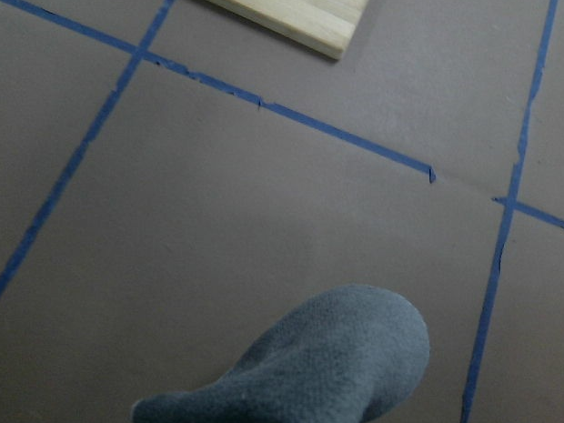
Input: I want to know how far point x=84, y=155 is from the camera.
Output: 37 cm
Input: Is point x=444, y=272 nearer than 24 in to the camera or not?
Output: yes
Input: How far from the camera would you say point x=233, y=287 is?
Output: 36 cm
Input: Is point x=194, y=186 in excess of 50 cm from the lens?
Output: no
